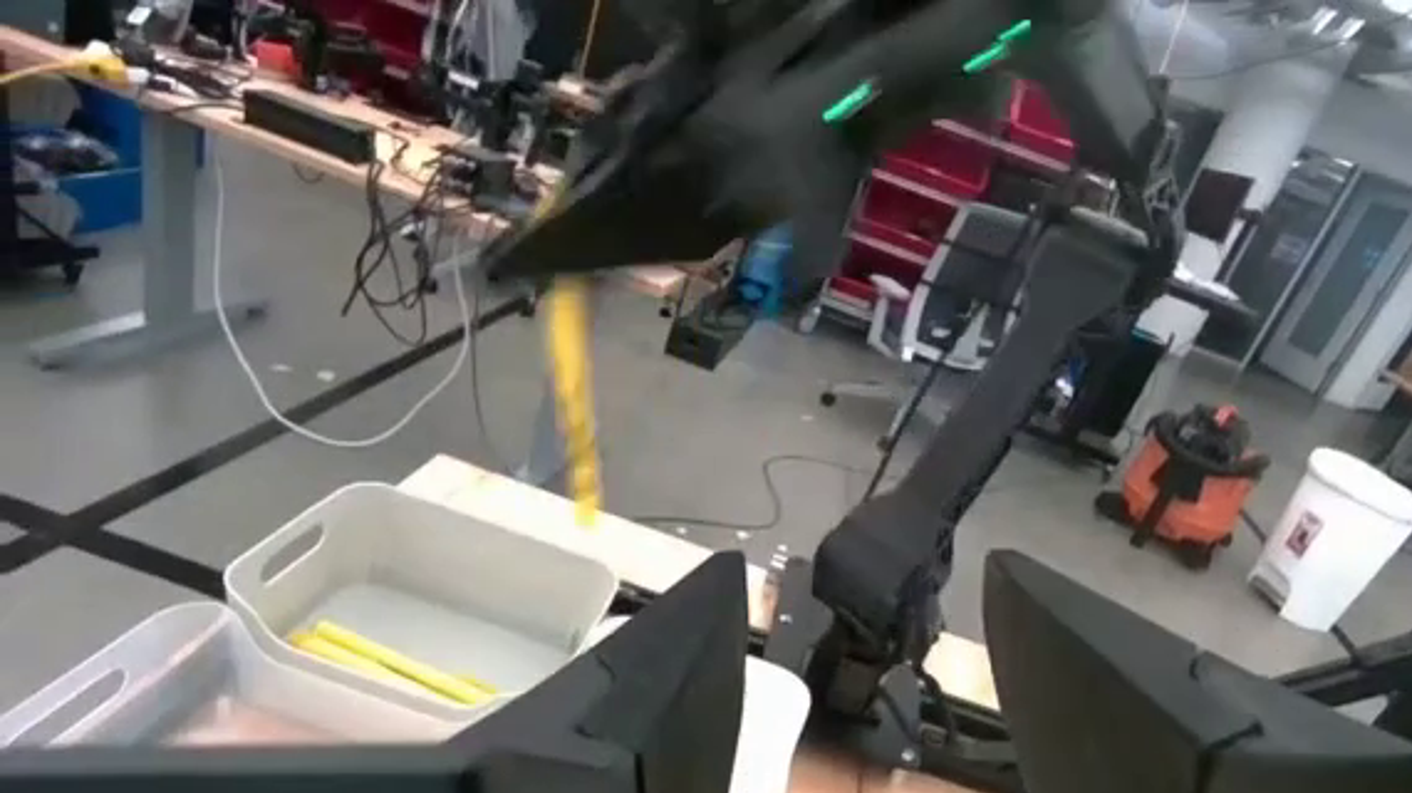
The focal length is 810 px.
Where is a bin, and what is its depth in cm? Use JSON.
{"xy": [1351, 516], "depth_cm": 292.8}
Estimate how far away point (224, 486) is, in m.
1.86
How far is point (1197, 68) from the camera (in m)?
4.38
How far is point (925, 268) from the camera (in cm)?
365.8
